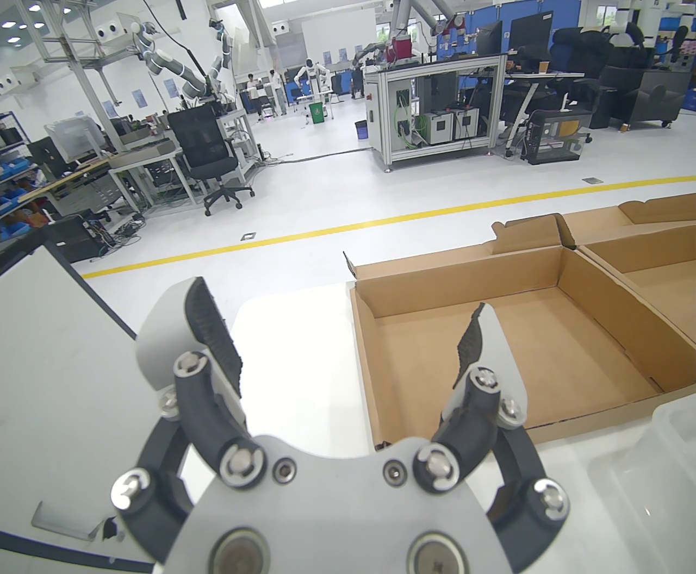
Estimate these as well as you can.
**Question:** From where this photo was taken, how far away is the spot at x=123, y=225 (m)? Just the number.
**Answer:** 3.07

**Question:** Which is nearest the camera out of the spot at x=279, y=207 and the spot at x=368, y=154?
**Answer:** spot at x=279, y=207

**Question:** In the actual world, the spot at x=506, y=136 is how far from the spot at x=120, y=220 (m)? Just the number.
**Answer:** 4.78

